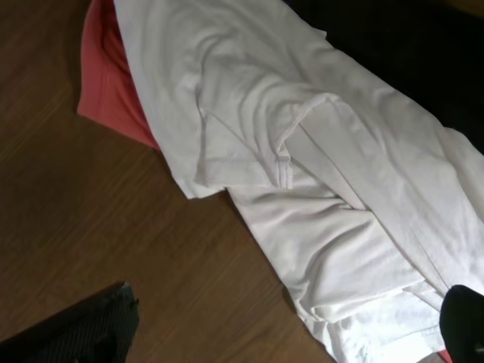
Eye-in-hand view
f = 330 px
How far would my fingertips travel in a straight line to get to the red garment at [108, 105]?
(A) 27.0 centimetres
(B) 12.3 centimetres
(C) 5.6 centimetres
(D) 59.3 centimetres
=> (A)
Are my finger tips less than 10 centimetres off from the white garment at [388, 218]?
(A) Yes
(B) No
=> (B)
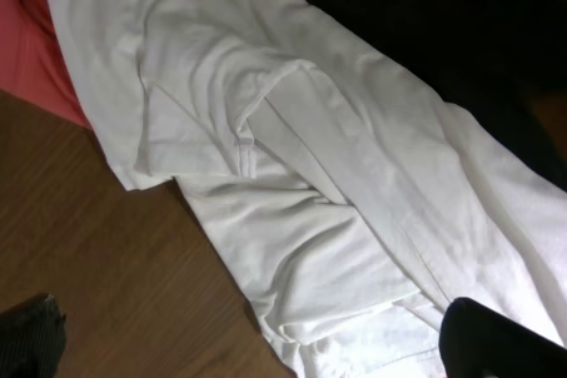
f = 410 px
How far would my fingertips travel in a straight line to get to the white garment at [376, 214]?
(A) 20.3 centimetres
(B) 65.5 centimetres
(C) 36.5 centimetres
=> (A)
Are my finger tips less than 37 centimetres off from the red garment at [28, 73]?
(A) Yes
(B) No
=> (A)
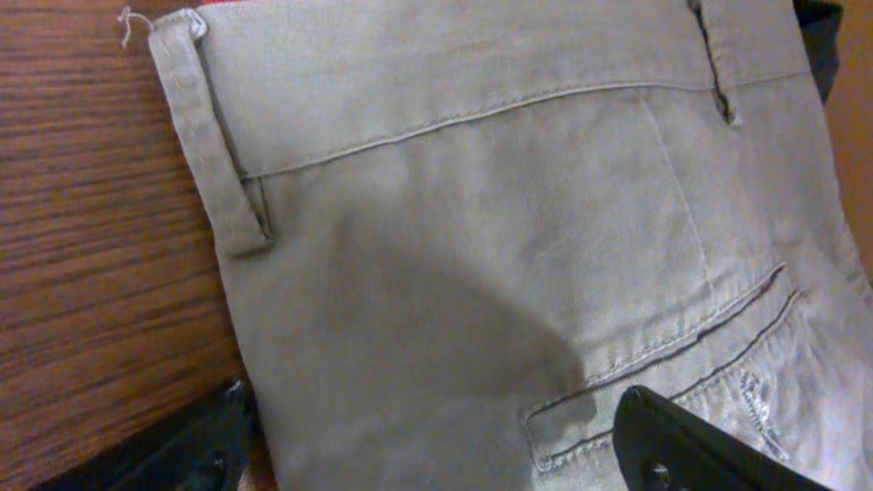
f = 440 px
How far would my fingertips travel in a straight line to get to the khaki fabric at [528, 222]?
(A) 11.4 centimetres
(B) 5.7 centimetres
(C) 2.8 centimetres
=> (B)
